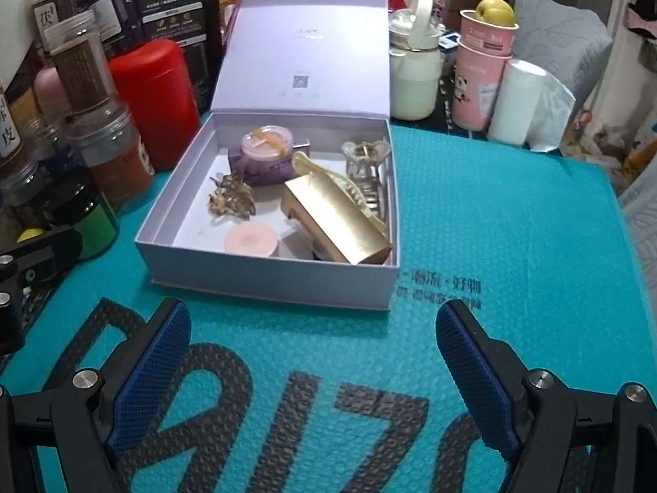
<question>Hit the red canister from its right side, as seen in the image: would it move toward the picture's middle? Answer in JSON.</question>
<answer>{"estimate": "no"}</answer>
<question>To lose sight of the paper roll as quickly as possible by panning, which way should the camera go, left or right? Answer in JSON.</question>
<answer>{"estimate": "left"}</answer>
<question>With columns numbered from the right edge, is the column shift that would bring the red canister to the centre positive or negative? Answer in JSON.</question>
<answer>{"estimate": "negative"}</answer>
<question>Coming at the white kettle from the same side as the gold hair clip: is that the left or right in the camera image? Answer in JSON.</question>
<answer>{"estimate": "left"}</answer>
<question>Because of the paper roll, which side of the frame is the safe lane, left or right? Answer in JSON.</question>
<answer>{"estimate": "left"}</answer>
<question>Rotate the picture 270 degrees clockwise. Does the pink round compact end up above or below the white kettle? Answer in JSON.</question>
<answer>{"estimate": "below"}</answer>
